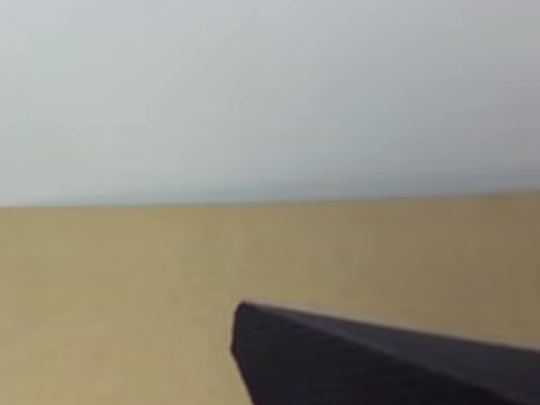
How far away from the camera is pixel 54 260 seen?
1.975ft

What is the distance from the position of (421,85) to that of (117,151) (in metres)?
0.33

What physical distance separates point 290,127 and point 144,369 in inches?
11.37

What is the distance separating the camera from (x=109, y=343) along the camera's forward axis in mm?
528

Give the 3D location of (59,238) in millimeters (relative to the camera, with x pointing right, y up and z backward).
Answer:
(-214, -38, -631)

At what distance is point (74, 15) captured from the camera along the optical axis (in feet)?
1.81

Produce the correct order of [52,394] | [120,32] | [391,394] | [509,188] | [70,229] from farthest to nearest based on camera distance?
[509,188], [70,229], [120,32], [52,394], [391,394]

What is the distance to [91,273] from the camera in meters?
0.59

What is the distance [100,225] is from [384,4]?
366 mm

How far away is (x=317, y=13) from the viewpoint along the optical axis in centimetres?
59.0

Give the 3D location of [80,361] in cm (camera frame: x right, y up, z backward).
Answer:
(-15.2, -13.6, -50.7)

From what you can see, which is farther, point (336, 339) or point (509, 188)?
point (509, 188)

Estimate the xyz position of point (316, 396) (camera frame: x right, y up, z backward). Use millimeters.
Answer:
(8, -27, -89)

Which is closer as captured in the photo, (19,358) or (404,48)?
(19,358)

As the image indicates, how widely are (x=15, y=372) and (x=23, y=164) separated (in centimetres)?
24.8

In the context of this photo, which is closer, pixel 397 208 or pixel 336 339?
pixel 336 339

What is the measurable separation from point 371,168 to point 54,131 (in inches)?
13.63

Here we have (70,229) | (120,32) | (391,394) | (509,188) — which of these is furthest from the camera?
(509,188)

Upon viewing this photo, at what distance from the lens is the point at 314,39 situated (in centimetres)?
60.6

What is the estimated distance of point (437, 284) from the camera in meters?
0.61

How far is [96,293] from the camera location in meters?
0.57

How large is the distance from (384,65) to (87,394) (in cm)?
41.8

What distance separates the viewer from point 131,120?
2.069ft
